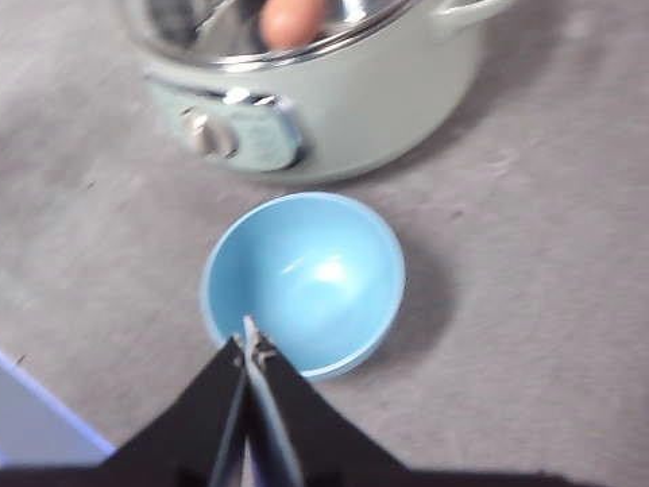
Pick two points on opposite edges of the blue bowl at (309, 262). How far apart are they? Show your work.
Real size ≈ 12.1 cm
Opposite edges: (215, 247), (396, 311)
Size in the image = √((396 − 215)² + (311 − 247)²) = 192 px
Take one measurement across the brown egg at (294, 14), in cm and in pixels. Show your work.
Real size ≈ 4.6 cm
Opposite edges: (261, 14), (324, 14)
Size in the image = 324 − 261 = 63 px
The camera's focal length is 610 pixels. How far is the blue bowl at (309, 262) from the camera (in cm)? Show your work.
Distance from the camera = focal length × real size / size in the image = 610 × 12.1 / 192 = 38.4 cm
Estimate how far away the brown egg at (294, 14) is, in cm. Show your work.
Distance from the camera = focal length × real size / size in the image = 610 × 4.6 / 63 = 44.5 cm
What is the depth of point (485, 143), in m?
0.434
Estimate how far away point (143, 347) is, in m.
0.431
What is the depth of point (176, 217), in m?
0.483
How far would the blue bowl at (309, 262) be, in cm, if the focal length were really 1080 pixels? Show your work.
Distance from the camera = focal length × real size / size in the image = 1080 × 12.1 / 192 = 68.1 cm
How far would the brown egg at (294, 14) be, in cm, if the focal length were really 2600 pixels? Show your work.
Distance from the camera = focal length × real size / size in the image = 2600 × 4.6 / 63 = 189.8 cm
